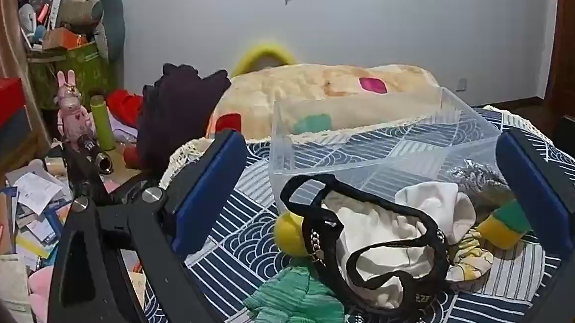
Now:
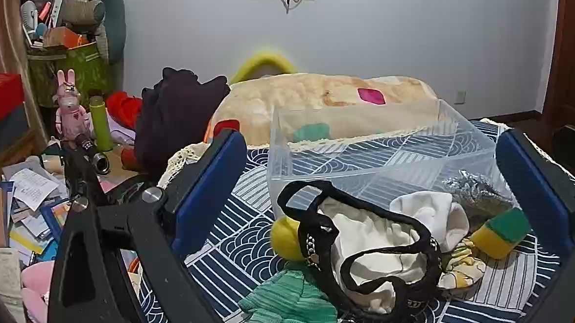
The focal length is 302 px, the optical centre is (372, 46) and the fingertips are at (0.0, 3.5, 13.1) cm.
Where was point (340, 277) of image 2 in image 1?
[347, 272]
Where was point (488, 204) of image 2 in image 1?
[494, 193]
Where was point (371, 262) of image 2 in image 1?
[377, 256]
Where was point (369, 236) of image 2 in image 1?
[375, 229]
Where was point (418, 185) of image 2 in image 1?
[423, 175]
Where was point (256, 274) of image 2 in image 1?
[261, 271]
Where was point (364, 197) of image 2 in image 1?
[368, 189]
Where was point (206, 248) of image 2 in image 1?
[210, 246]
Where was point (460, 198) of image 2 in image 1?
[466, 188]
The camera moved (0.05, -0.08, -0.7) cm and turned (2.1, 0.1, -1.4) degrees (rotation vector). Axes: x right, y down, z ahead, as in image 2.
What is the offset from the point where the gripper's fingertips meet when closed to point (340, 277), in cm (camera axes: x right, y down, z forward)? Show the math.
Same point in image 1: (347, 272)
Lens distortion: too large to triangulate
Depth: about 18.3 cm
Right of the camera: about -2.4 cm
Down from the camera: about 17.9 cm
From the fingertips = (right, down, depth) - fingertips = (-2.4, 17.9, 18.3) - (0.0, 3.5, 13.1) = (-2.4, 14.4, 5.2) cm
Would closing now pinch that exact spot? no
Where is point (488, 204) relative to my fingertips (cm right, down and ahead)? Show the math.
Same point in image 1: (494, 193)
Lens distortion: too large to triangulate
Depth: about 26.2 cm
Right of the camera: about 11.8 cm
Down from the camera: about 16.2 cm
From the fingertips = (right, down, depth) - fingertips = (11.8, 16.2, 26.2) - (0.0, 3.5, 13.1) = (11.8, 12.7, 13.1) cm
Would closing now pinch that exact spot? no
